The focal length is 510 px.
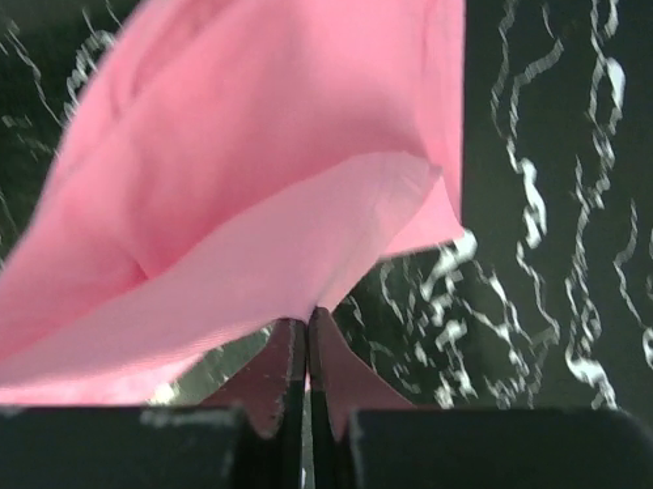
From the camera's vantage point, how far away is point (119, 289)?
0.950 feet

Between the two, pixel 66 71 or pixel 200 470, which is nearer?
pixel 200 470

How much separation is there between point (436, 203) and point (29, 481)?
288 millimetres

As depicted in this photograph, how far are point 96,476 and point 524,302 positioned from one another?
337mm

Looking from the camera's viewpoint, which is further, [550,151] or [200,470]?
[550,151]

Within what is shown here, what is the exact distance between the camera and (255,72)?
10.68 inches

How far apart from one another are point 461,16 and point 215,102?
0.143 metres

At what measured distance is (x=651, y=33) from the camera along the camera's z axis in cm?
29.9

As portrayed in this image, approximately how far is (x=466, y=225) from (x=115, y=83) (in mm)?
216

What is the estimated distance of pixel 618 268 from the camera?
336 millimetres

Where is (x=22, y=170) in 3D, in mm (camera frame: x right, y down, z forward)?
(-170, -41, 280)

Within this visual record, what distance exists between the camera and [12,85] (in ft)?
0.883

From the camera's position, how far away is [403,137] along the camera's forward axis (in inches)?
11.30

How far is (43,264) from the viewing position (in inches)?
11.10

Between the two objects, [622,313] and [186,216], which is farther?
[622,313]

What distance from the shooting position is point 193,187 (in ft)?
0.932

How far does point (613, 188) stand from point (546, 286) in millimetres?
73

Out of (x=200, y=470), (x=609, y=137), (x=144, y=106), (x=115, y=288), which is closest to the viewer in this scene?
(x=200, y=470)

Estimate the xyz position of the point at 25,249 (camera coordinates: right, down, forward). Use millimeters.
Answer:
(-169, 3, 282)

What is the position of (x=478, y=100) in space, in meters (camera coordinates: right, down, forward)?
(0.087, -0.083, 0.298)

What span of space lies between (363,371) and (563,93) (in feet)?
0.882

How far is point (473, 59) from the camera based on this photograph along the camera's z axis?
11.49 inches

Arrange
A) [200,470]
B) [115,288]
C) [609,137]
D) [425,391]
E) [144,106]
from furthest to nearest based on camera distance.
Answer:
[425,391] > [609,137] > [115,288] > [144,106] > [200,470]
